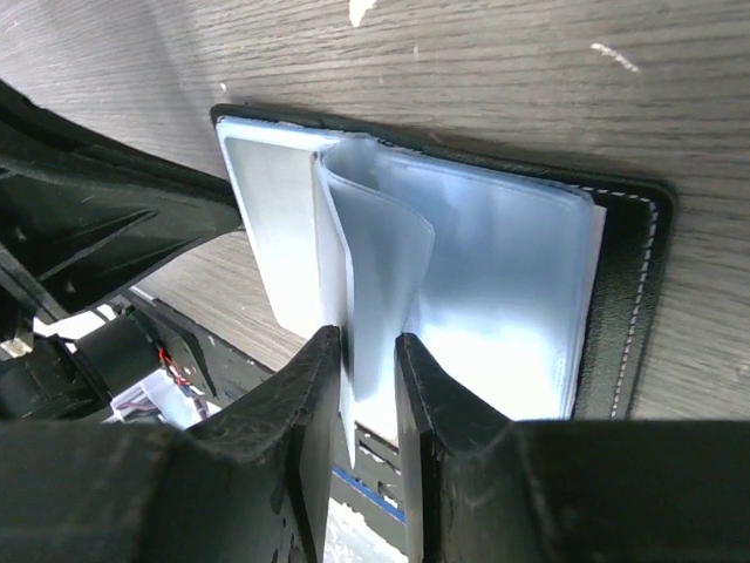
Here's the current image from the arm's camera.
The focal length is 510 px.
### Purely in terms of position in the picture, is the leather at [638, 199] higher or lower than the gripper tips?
Higher

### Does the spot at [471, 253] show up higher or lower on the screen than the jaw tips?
Higher

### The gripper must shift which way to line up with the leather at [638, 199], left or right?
Right!

